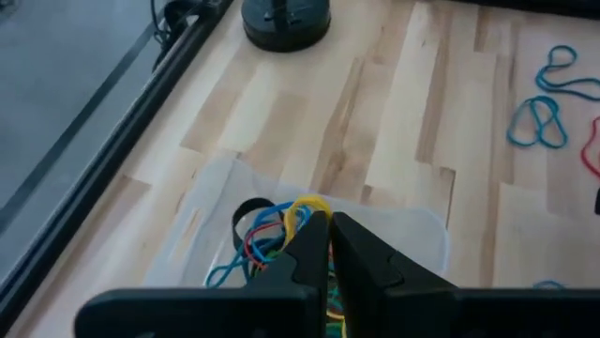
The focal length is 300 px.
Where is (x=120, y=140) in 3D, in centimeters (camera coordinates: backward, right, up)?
(-34.8, -21.0, 3.6)

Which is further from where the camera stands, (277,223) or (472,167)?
(472,167)

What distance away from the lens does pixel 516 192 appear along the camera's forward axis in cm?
30.3

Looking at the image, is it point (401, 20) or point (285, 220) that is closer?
point (285, 220)

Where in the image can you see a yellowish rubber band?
[306,200]

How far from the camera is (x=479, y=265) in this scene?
0.275m

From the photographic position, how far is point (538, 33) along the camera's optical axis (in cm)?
39.7

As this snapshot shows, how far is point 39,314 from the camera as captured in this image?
0.931 ft

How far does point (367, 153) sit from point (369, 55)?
0.150 metres

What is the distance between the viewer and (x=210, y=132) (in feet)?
1.199

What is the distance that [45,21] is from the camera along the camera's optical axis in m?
1.916

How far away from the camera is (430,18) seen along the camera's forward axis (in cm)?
42.5

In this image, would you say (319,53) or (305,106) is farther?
(319,53)

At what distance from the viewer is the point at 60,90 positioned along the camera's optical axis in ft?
5.381

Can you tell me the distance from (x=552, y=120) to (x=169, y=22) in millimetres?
512

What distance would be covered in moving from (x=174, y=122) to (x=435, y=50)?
0.349 m

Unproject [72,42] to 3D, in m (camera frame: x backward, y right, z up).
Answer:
(-1.806, -1.384, 0.776)

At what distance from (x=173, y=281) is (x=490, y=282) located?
29.2 centimetres
